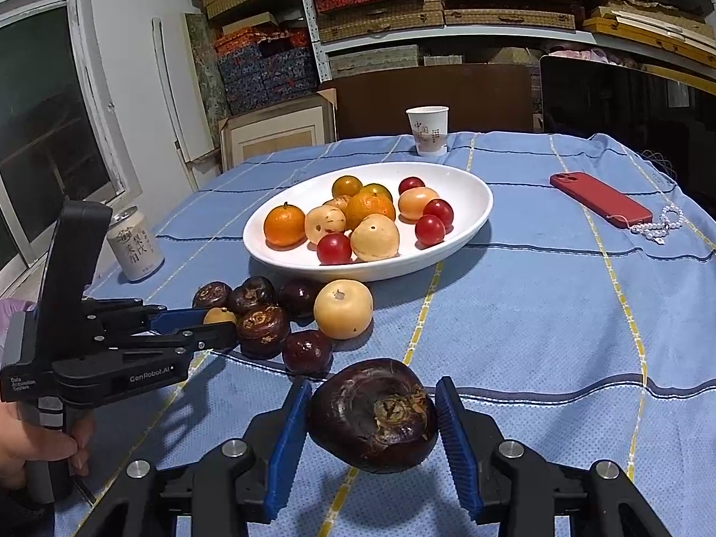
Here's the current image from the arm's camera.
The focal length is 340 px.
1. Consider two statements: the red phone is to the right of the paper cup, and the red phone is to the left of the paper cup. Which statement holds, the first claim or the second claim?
The first claim.
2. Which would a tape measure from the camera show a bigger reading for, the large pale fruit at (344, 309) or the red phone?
The red phone.
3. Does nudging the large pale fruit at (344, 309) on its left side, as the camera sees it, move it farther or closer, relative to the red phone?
Closer.
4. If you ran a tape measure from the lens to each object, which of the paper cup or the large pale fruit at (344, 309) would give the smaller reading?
The large pale fruit.
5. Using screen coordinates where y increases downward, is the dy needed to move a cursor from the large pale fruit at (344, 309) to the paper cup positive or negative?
Negative.
